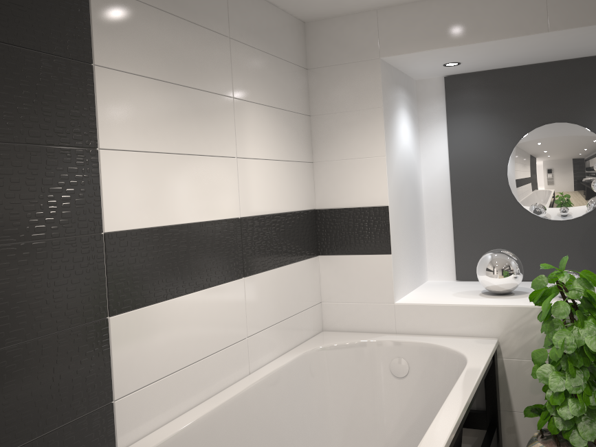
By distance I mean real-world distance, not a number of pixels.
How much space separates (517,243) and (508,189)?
1.17 feet

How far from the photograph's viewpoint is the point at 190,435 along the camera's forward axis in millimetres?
2278

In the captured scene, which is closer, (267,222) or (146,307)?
(146,307)

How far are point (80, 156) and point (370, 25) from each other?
6.79 feet

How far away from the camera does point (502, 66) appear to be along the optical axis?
12.7 feet

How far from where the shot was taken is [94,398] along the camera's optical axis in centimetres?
197

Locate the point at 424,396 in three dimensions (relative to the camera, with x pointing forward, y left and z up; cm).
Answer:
(324, -67, -91)

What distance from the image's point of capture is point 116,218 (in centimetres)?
208

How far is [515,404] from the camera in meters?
3.24

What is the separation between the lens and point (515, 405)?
10.6 ft

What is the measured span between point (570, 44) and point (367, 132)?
1222 millimetres

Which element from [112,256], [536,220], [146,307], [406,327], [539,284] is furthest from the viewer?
[536,220]

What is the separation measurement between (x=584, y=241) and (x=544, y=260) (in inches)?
10.5

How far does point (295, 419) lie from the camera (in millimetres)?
3028

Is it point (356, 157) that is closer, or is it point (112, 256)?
point (112, 256)

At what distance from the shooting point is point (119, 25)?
6.95 feet

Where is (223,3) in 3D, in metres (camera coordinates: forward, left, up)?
(2.76, 0.34, 1.01)

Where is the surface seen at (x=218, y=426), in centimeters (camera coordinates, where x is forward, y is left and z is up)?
(244, 31, -80)

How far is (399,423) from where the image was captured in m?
3.31

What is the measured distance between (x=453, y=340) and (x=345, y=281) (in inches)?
27.9

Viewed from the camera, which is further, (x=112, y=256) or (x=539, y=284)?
(x=539, y=284)

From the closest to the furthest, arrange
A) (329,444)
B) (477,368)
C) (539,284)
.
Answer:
1. (477,368)
2. (539,284)
3. (329,444)

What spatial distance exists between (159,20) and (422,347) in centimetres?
210
